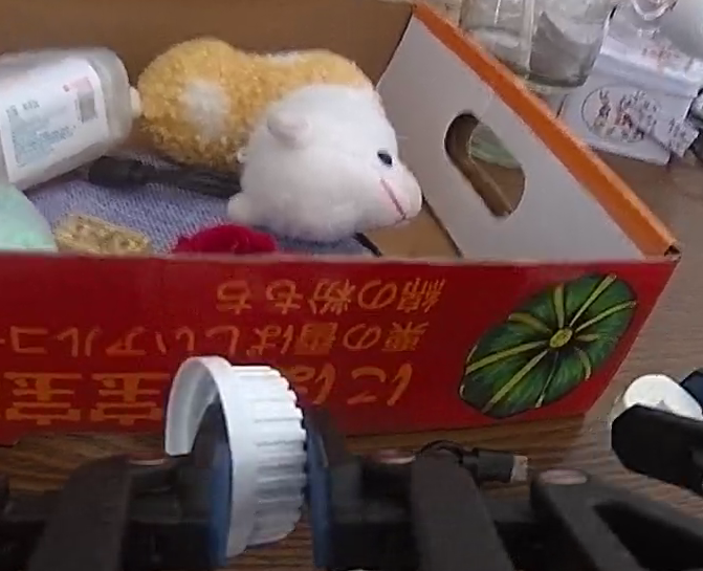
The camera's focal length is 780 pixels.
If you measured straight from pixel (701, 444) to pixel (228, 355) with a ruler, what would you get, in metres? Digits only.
0.122

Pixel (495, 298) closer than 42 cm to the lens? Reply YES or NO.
YES.

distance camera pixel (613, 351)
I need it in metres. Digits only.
0.251

